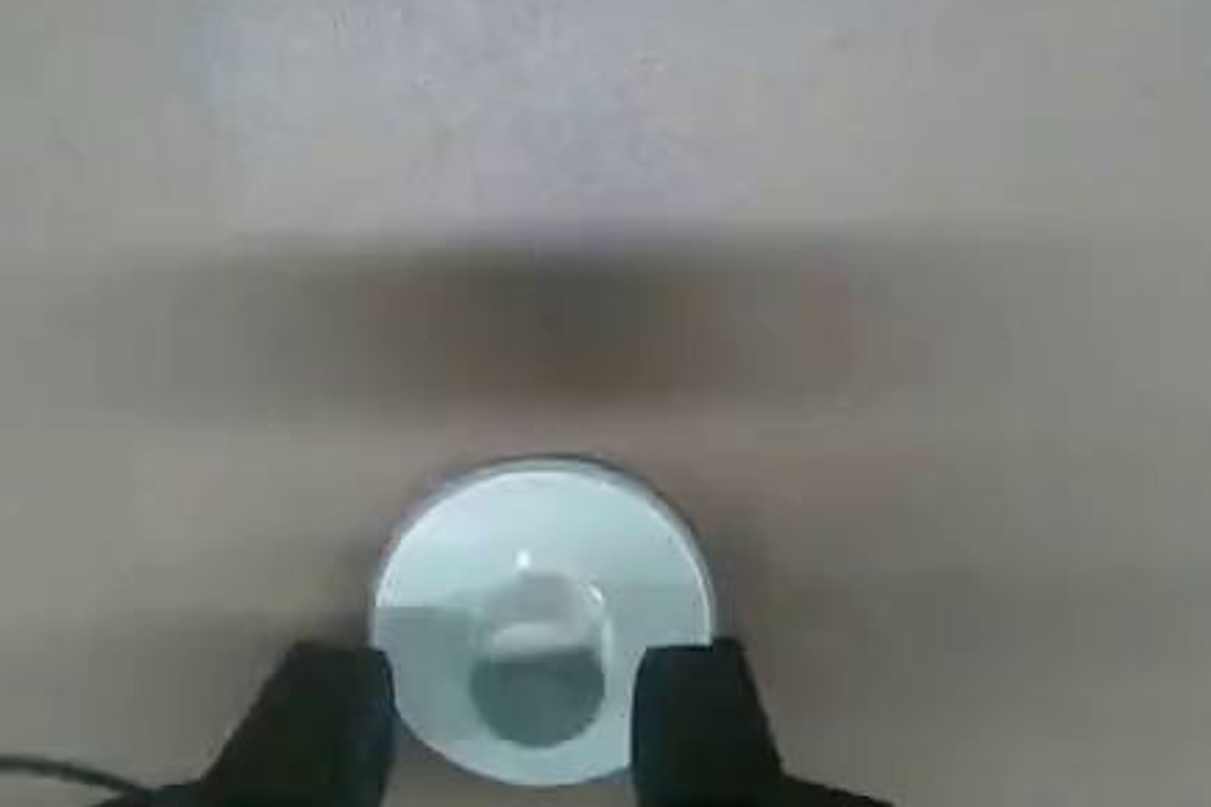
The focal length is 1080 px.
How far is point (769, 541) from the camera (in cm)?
19.6
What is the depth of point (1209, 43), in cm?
18.3
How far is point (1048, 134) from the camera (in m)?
0.185
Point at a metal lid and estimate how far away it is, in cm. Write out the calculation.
Location: (544, 577)
Opposite edges: (438, 754), (631, 478)
Size in the image = sqrt((631 - 438)^2 + (754 - 478)^2) = 337 px
Real size: about 6.2 cm
Depth = focal length * real size / size in the image = 1080 * 6.2 / 337 = 19.9 cm
